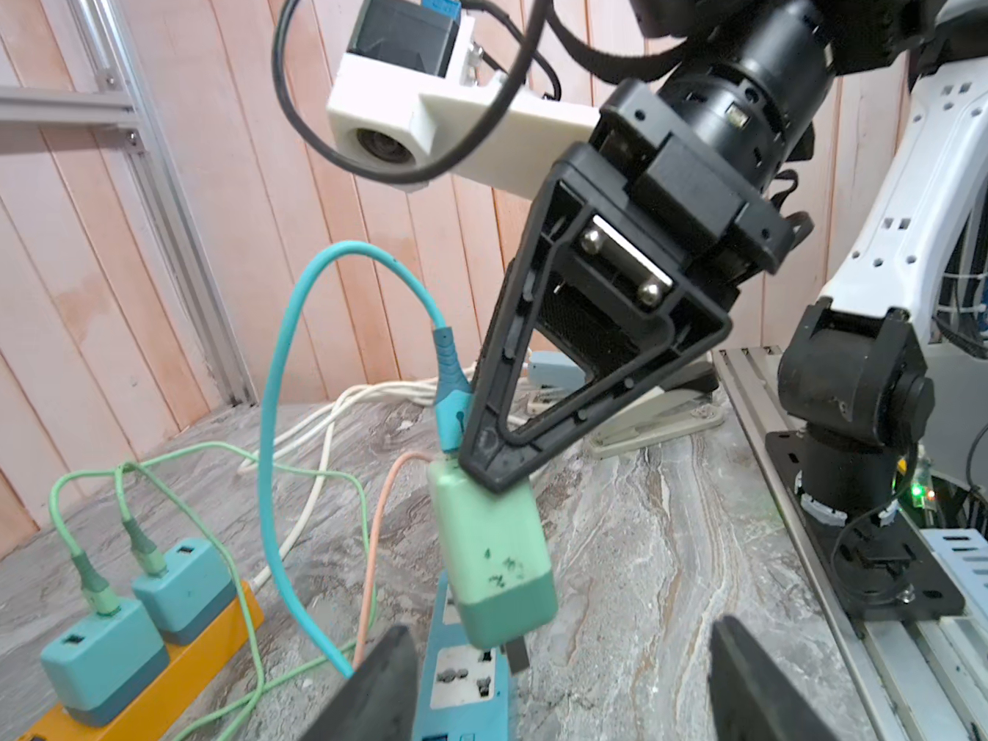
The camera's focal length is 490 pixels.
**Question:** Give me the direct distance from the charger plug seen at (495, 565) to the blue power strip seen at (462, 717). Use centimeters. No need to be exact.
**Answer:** 16cm

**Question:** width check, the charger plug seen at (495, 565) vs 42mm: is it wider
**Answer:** no

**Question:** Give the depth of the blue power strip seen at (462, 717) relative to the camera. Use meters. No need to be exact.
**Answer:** 0.25m

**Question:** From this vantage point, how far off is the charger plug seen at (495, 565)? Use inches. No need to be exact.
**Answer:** 5in

